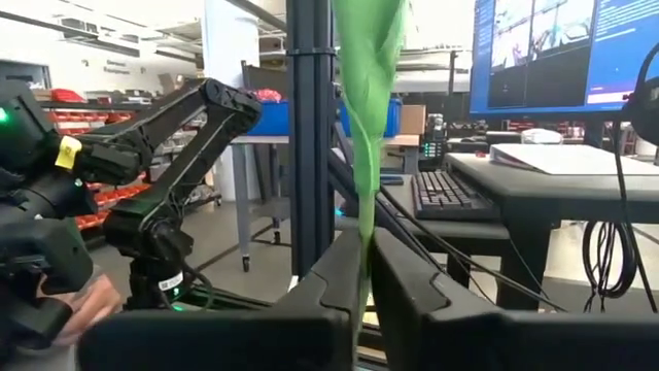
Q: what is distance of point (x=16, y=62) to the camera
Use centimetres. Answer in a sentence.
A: In camera coordinates, point (x=16, y=62) has a depth of 366.4 centimeters.
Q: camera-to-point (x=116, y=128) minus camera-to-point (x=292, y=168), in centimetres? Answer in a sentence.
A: The extra depth of point (x=116, y=128) over point (x=292, y=168) is 5.1 centimeters.
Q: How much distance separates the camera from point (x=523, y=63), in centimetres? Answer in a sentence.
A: Point (x=523, y=63) appears at a camera distance of 84.8 centimeters.
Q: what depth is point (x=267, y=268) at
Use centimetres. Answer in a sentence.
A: The distance between the lens and point (x=267, y=268) is 238.1 centimeters.
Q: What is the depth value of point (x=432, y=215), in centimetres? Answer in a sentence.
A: The distance between the lens and point (x=432, y=215) is 67.2 centimeters.
